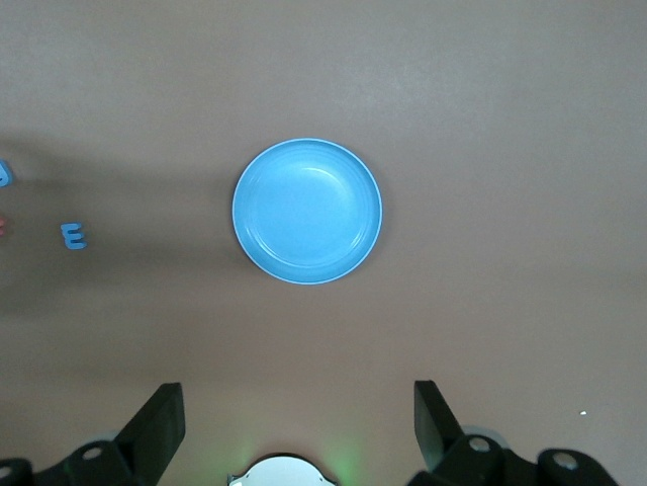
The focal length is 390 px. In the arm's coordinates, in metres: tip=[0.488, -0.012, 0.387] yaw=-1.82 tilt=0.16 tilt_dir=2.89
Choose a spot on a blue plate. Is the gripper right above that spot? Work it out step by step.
Blue plate: at (308, 212)
Going straight down, the gripper lands at: (315, 210)
Gap right in the image ≈ -0.009 m
Gap up in the image ≈ -0.002 m
Image right, in the arm's axes = (cos(yaw), sin(yaw)) = (cos(-1.82), sin(-1.82)) = (-0.247, -0.969)
Image up, in the arm's axes = (-sin(yaw), cos(yaw)) = (0.969, -0.247)
Move = gap right · image right + gap up · image up = -0.009 · (-0.247, -0.969) + (-0.002) · (0.969, -0.247) = (0.000, 0.009) m
Goal = tip + move = (0.488, -0.012) + (0.000, 0.009) = (0.488, -0.003) m
Length of the move = √(0.000² + 0.009²) = 0.009 m
Lined up (within 0.02 m)? 0.009 < 0.02, so yes
